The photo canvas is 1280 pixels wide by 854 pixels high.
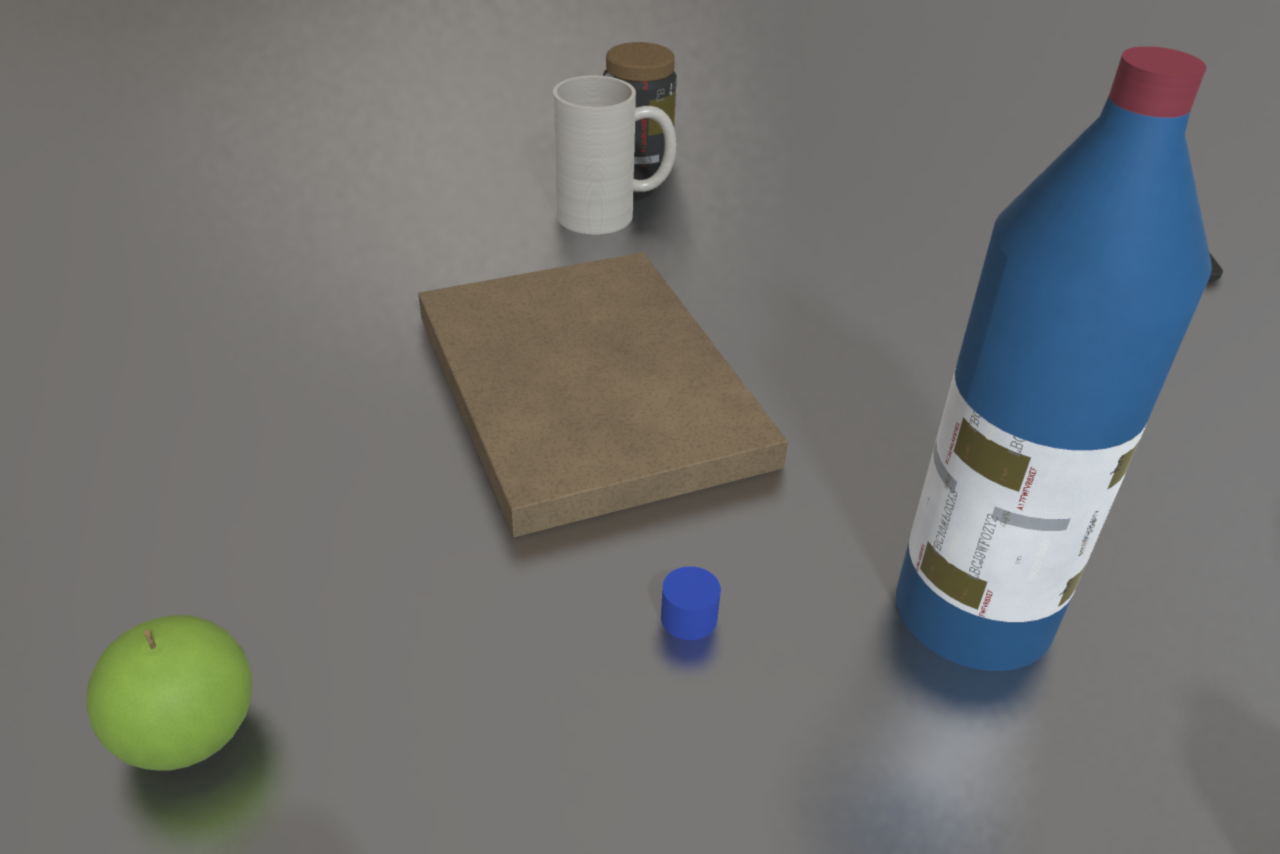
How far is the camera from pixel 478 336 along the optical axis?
2.449 ft

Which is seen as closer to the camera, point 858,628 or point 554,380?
point 858,628

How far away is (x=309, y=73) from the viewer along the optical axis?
116.3cm

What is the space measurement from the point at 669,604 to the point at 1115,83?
12.67 inches

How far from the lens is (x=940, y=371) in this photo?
77.0cm

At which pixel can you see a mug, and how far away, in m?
[601, 152], 0.862 m

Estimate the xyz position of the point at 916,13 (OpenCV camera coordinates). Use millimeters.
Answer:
(356, -533, 1369)

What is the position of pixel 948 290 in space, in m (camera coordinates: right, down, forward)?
(0.248, -0.110, 0.855)

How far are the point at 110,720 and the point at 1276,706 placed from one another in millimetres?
570

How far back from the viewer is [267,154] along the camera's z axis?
3.309ft

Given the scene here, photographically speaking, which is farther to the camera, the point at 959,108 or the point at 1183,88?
the point at 959,108

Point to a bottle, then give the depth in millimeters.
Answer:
(1059, 373), 444 millimeters

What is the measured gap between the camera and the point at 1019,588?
0.523m

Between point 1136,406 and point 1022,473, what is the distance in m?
0.056

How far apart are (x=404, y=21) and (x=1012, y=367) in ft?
3.477

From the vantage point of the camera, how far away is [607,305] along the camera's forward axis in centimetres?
78.1

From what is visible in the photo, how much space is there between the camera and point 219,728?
485 millimetres

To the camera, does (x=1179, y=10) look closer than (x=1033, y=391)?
No

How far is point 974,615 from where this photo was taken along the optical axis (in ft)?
1.779
